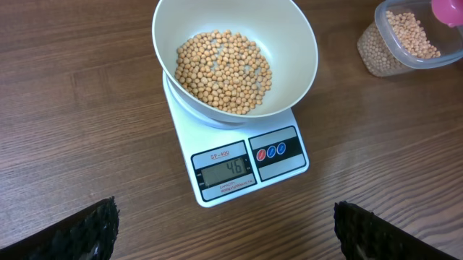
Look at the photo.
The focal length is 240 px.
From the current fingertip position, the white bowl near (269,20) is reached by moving 4.5 cm right, 6.8 cm up and 24.2 cm forward.
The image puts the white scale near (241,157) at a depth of 28.1 cm.
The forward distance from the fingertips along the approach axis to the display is 15.7 cm.
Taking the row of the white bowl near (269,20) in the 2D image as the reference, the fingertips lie below it.
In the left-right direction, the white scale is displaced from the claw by 1.2 cm right.
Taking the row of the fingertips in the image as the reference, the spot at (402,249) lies below it.
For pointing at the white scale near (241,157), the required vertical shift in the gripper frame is down.
